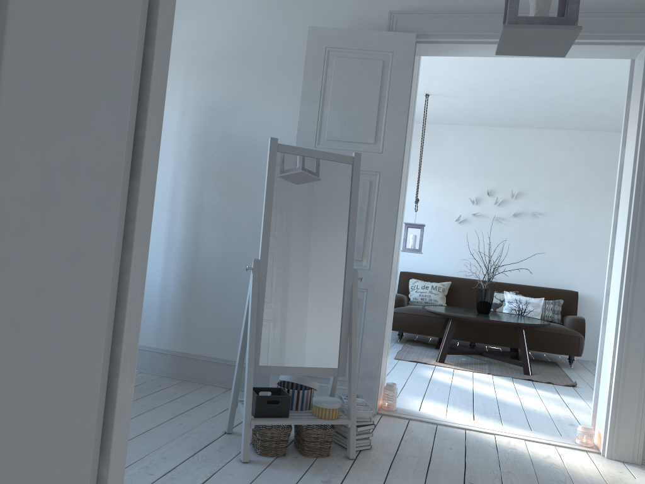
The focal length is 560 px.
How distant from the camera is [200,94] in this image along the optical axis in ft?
12.6

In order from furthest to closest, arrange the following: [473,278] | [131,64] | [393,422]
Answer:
[473,278] → [393,422] → [131,64]

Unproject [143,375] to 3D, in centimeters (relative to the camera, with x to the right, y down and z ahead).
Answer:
(-122, 84, 380)

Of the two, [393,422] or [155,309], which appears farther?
[155,309]

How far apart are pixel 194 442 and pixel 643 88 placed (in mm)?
3056

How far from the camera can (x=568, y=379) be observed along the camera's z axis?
5355mm

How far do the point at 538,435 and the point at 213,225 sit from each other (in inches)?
96.3

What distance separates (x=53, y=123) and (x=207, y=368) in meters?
3.31

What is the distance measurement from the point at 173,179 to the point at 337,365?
1.89 m

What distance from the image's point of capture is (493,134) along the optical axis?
7.18 meters

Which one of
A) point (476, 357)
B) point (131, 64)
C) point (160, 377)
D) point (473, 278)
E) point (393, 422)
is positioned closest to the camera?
point (131, 64)

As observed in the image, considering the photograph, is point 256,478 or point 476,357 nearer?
point 256,478

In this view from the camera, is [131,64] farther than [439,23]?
No

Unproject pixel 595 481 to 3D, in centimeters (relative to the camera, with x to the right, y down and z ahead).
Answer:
(133, 111, 272)

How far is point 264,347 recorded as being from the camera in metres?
2.65

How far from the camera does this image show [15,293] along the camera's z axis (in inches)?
23.5

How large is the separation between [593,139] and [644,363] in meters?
4.58

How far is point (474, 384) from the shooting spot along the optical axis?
15.3ft

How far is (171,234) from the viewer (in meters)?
3.88

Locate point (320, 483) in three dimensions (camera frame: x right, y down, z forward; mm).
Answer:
(-9, 968, 2338)

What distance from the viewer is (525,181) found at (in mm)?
7060

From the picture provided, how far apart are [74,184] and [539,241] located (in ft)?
23.0

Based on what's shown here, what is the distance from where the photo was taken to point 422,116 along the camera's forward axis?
7.10 meters
